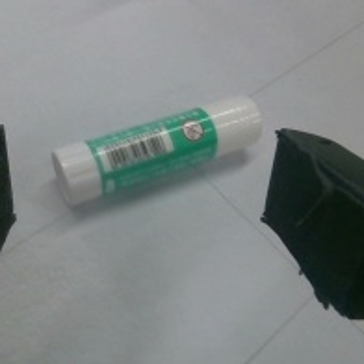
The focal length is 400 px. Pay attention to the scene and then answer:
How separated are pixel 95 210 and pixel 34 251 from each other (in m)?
0.032

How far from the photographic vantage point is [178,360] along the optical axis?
0.497 feet

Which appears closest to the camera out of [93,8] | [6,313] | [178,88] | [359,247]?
[359,247]

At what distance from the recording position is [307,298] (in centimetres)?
17.7

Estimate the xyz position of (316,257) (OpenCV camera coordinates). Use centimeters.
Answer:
(3.0, 1.7, 9.8)

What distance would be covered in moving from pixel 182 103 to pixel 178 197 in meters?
0.059

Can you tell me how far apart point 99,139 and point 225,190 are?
66 mm

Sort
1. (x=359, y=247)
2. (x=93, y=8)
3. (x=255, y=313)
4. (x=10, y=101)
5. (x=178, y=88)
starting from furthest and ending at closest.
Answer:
(x=93, y=8) > (x=178, y=88) > (x=10, y=101) > (x=255, y=313) > (x=359, y=247)

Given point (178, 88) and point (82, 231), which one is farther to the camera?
point (178, 88)

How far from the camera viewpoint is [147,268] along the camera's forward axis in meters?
0.168

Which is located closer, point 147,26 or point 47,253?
point 47,253

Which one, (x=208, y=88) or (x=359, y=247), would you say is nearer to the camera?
(x=359, y=247)

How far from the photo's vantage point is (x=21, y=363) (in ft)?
0.450

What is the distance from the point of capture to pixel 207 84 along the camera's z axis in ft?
0.760

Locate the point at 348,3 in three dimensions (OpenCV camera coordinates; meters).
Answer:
(0.111, -0.122, 0.300)

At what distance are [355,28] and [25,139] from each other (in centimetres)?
22.4

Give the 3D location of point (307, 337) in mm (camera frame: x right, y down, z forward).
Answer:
(49, 62, 168)

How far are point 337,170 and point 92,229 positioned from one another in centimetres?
10.9

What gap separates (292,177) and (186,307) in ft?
0.268

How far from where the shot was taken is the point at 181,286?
0.167 m

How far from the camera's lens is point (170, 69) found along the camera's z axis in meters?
0.232

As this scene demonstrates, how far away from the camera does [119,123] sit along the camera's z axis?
20.5 cm

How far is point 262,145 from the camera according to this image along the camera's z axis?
0.216m
